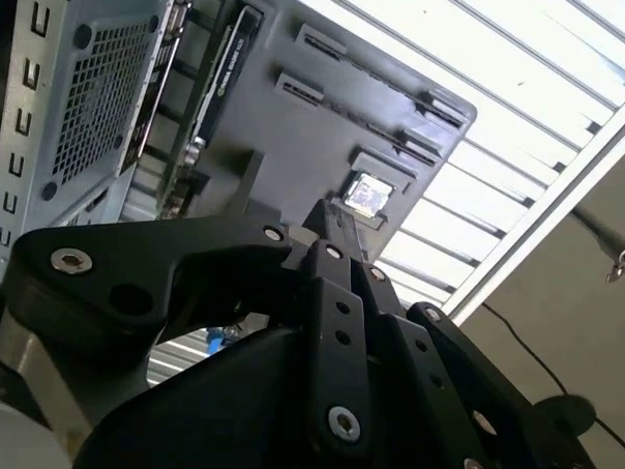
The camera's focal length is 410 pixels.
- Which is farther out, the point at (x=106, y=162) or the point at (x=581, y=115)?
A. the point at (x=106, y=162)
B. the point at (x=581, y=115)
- B
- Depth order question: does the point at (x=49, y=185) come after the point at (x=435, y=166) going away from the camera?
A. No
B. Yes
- A
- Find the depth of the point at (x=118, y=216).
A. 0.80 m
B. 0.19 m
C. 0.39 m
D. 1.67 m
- C
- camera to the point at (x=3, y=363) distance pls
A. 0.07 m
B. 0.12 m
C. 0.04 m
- A
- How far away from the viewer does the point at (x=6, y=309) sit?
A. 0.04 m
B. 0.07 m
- B
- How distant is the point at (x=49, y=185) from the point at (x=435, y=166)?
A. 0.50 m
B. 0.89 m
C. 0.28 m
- C
